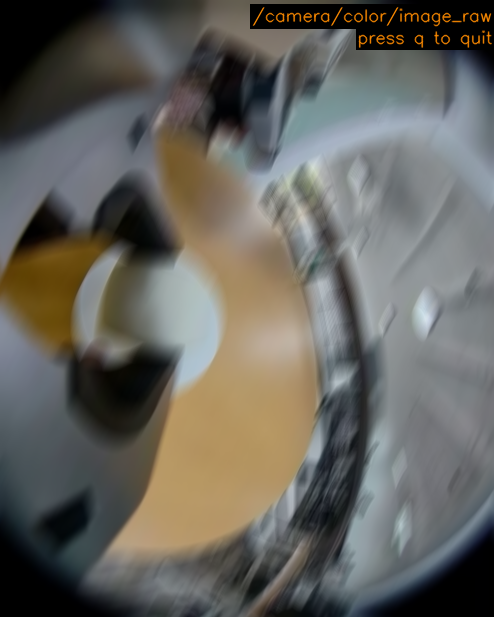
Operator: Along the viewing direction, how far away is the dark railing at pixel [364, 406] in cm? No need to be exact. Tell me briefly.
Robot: It's about 53 cm away.
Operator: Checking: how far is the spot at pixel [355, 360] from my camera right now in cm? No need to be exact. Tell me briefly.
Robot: Close to 60 cm.
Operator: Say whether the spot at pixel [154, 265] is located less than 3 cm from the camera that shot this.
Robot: no
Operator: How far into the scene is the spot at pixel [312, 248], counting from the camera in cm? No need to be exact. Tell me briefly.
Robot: About 574 cm.
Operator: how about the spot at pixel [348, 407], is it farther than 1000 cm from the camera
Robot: no
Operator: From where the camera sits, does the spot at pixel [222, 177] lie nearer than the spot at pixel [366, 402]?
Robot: yes
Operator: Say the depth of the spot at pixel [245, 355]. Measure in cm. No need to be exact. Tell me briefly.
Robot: The camera is 24 cm from the spot at pixel [245, 355].
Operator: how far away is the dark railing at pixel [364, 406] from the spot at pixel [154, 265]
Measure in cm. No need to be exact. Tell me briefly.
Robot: I get 93 cm.
